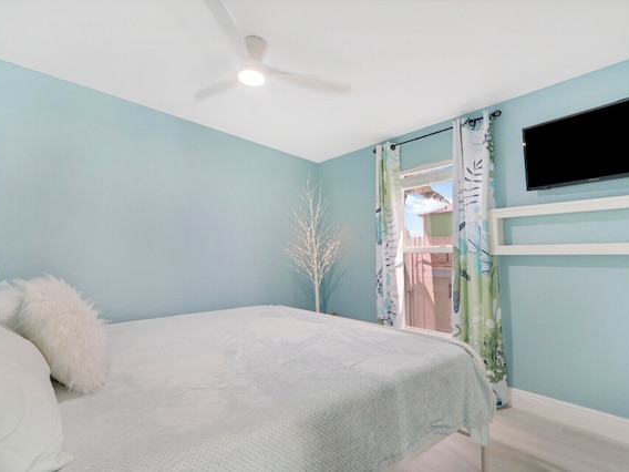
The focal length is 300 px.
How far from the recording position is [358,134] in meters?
3.19

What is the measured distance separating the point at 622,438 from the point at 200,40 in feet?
11.9

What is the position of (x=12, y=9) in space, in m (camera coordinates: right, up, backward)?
(-1.74, 1.31, -1.71)

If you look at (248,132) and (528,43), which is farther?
(248,132)

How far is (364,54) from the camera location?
2.02 metres

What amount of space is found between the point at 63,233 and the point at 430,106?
3.08m

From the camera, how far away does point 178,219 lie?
2.80 meters

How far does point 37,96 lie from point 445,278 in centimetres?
379

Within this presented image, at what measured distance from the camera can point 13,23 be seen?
181cm

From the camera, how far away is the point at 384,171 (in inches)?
125

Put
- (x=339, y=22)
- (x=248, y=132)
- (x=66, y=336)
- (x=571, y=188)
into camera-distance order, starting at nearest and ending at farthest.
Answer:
(x=66, y=336) → (x=339, y=22) → (x=571, y=188) → (x=248, y=132)

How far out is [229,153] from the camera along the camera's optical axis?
3.20 meters

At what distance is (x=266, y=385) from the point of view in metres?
1.08

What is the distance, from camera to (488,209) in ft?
8.12

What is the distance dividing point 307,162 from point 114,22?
7.88 ft

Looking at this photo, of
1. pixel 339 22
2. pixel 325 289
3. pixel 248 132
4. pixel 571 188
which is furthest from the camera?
pixel 325 289

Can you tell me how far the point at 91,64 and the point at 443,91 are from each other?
263 centimetres

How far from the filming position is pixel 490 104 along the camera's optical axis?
100 inches

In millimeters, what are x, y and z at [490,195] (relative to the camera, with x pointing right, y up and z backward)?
(1402, 325, -2478)

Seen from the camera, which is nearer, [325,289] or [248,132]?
[248,132]

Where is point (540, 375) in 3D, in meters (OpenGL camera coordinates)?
(1.64, -1.01, -2.26)

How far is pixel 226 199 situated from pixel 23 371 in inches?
101

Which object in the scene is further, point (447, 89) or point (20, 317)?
point (447, 89)
